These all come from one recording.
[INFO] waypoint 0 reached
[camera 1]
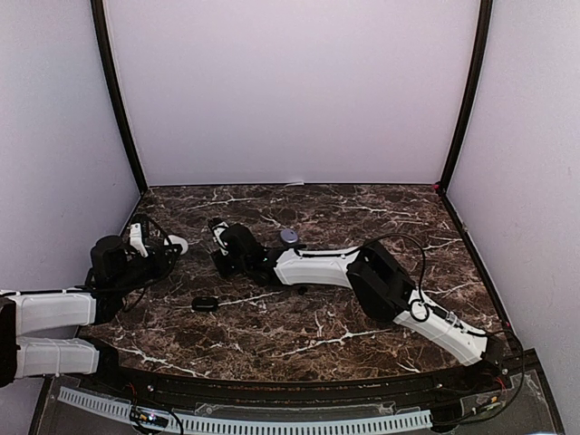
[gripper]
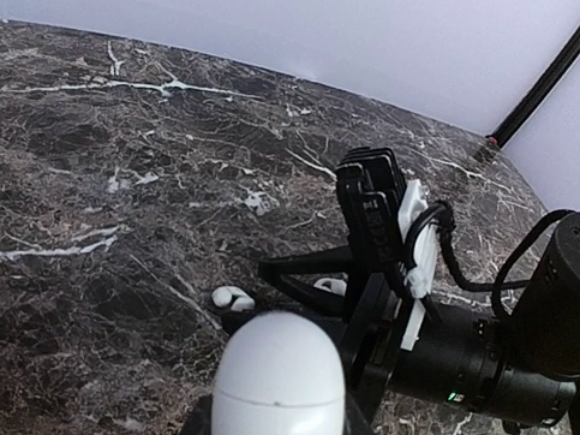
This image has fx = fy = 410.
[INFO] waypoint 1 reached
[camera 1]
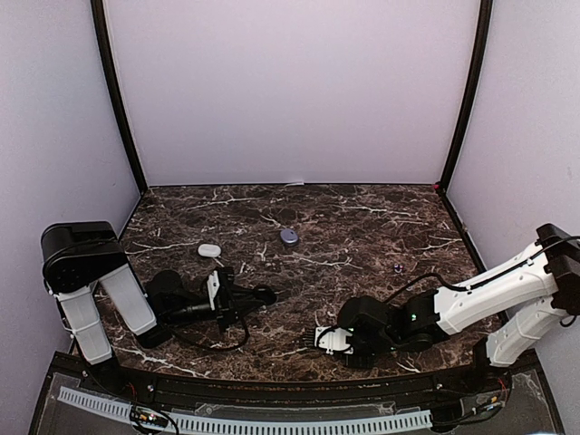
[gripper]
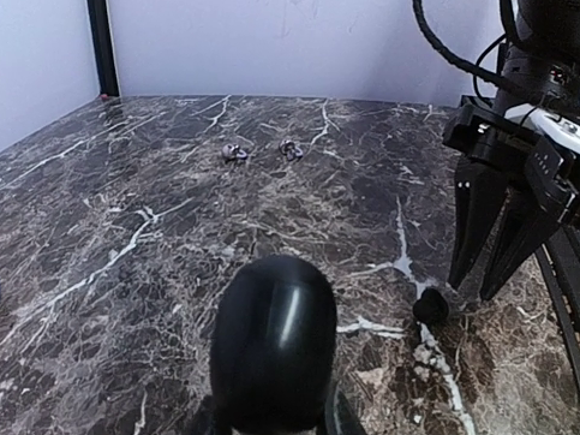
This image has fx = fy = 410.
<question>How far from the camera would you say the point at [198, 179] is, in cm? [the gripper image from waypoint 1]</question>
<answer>Around 42.2 cm.</answer>
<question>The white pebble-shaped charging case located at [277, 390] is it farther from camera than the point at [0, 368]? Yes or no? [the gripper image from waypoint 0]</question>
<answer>No.</answer>
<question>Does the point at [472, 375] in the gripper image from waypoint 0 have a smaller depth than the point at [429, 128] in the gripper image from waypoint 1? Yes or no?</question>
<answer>Yes.</answer>
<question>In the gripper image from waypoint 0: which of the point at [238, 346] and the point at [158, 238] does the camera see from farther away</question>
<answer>The point at [158, 238].</answer>
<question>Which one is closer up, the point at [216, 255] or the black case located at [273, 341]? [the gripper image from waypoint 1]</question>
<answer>The black case located at [273, 341].</answer>
